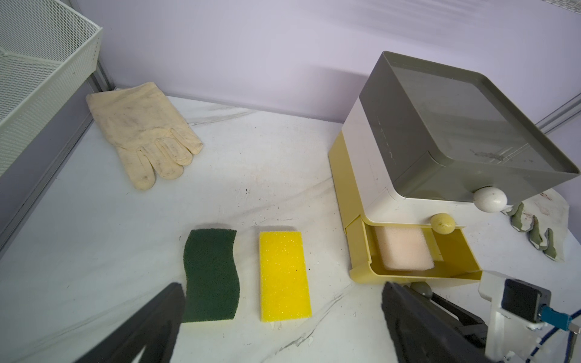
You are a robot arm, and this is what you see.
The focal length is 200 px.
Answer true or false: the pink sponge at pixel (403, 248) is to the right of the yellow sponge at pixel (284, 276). true
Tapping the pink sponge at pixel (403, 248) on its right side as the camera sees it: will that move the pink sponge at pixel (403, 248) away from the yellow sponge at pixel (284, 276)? no
